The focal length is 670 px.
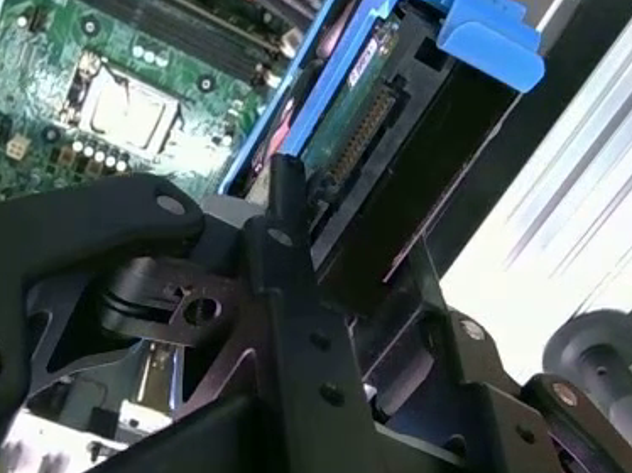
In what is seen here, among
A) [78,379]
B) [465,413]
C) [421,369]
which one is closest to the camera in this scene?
[465,413]

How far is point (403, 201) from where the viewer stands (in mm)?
135

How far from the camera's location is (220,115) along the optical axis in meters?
0.422

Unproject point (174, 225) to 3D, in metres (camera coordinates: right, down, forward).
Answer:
(-0.022, -0.002, 0.105)

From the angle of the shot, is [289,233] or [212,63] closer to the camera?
[289,233]

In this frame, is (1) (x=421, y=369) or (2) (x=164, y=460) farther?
(1) (x=421, y=369)

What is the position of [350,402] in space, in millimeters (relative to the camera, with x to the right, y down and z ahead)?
(4, 21, 83)

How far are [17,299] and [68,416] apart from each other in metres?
0.295

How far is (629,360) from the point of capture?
0.540 m

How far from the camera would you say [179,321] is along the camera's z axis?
0.109 metres

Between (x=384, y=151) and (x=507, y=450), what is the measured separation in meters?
0.064

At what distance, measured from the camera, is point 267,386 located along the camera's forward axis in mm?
83

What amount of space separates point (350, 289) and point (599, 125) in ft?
1.240

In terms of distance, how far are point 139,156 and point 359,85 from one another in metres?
0.311

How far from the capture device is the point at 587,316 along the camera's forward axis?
1.738ft

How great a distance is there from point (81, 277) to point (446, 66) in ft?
0.247

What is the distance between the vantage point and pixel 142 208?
0.105m

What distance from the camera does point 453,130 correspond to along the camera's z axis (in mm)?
130

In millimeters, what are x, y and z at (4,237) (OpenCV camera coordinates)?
(-40, 0, 84)

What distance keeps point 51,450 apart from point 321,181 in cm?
27.6

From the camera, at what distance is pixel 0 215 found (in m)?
0.088

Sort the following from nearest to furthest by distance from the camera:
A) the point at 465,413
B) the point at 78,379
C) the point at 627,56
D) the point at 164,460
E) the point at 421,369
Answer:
the point at 164,460 → the point at 465,413 → the point at 421,369 → the point at 78,379 → the point at 627,56

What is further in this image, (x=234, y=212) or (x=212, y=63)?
(x=212, y=63)
